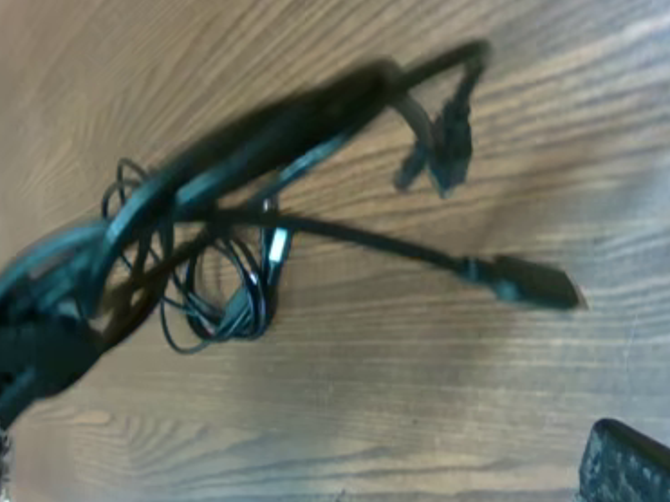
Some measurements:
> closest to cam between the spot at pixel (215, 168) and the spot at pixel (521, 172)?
the spot at pixel (215, 168)
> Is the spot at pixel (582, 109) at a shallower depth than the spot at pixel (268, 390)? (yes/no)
yes
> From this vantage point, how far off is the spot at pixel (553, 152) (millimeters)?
238 mm
